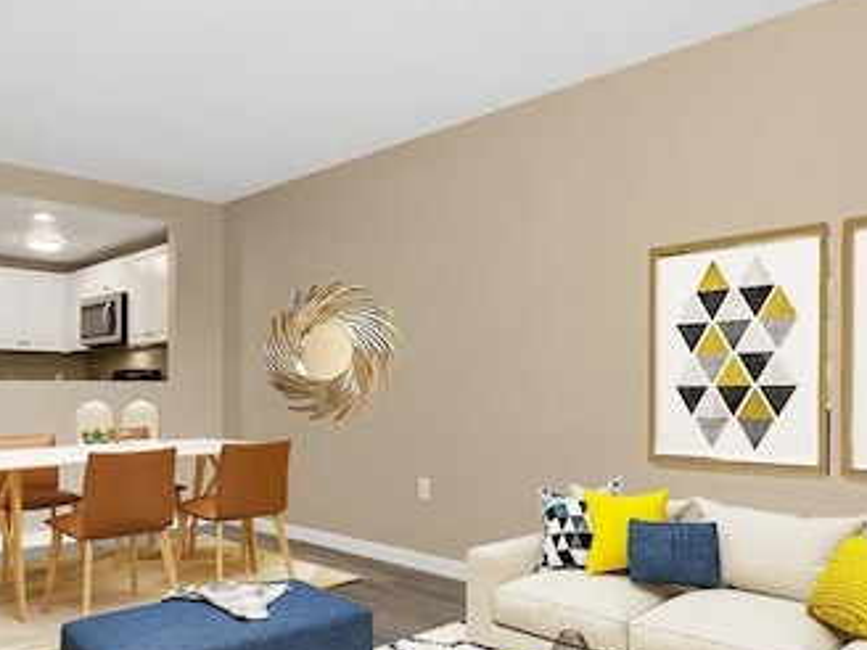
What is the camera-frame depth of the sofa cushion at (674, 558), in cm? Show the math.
Edge pixels: (628, 554), (720, 554)
Actual size parallel to the image plane ≈ 35.5 cm
Size in the image = 720 − 628 = 92 px
Focal length ≈ 790 px
Depth = focal length × actual size ÷ size in the image = 790 × 35.5 ÷ 92 = 304.8 cm
